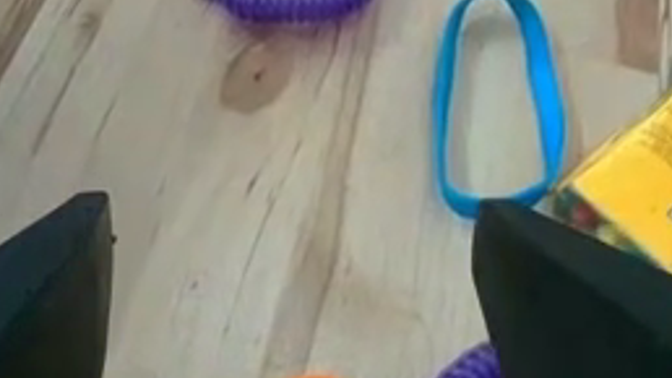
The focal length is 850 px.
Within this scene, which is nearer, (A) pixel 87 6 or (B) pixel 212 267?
(B) pixel 212 267

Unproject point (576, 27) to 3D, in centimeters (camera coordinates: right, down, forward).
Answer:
(7.1, -4.9, 26.0)

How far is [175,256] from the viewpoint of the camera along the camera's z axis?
20.3 cm

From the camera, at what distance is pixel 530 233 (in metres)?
0.097

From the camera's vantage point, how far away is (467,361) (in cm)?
19.4

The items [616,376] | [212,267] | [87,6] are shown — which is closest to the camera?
[616,376]

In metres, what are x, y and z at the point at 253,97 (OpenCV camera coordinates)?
(-0.023, -0.025, 0.228)

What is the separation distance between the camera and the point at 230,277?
0.668 feet

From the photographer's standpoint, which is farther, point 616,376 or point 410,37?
point 410,37

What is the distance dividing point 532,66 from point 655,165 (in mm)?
43

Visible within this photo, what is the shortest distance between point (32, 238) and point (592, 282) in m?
0.056

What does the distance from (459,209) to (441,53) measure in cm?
4.8

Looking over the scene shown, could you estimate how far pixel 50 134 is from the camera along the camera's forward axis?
0.212m

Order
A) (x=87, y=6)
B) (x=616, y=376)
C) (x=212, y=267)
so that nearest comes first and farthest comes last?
1. (x=616, y=376)
2. (x=212, y=267)
3. (x=87, y=6)

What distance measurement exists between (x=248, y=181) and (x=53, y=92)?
5.8 centimetres

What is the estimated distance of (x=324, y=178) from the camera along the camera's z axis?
0.221m

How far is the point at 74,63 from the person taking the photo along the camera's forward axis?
0.223m

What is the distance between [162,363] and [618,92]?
148 millimetres

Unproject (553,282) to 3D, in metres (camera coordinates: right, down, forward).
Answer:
(0.022, 0.009, 0.091)

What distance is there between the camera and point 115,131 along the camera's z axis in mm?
216

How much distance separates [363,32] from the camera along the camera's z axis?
24.5 cm
